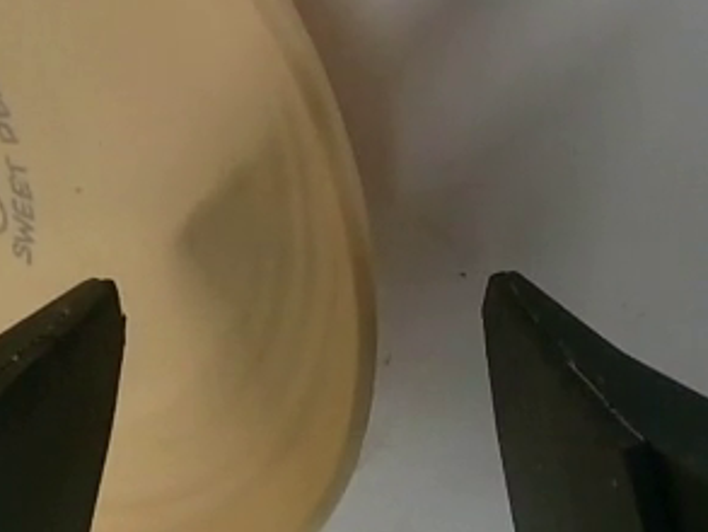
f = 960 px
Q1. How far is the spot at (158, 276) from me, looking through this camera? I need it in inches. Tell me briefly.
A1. In this image, the depth of the spot at (158, 276) is roughly 7.0 inches.

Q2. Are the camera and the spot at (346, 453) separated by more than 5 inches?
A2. yes

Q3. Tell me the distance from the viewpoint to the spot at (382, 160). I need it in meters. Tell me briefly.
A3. The spot at (382, 160) is at a depth of 0.152 meters.

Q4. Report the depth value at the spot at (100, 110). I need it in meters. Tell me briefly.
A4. The spot at (100, 110) appears at a camera distance of 0.164 meters.

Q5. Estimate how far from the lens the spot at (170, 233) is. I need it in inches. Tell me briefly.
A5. Seen from the camera, the spot at (170, 233) lies at a depth of 6.8 inches.

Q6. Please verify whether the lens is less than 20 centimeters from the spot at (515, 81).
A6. yes

